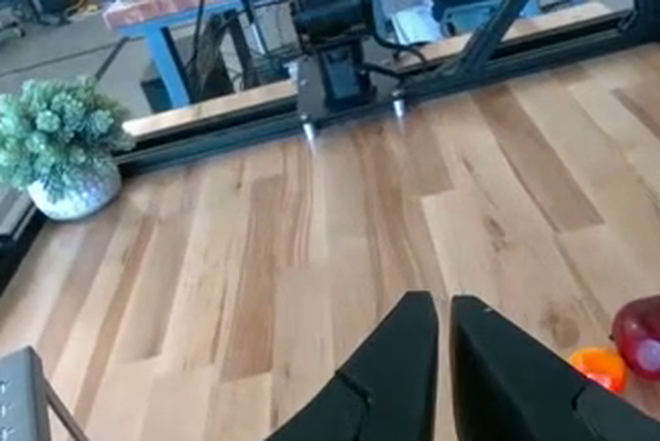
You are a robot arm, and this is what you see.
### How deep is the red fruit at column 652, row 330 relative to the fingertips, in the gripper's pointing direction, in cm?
22.0

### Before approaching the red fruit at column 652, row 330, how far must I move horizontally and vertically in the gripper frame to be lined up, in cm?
13.8 right and 12.3 down

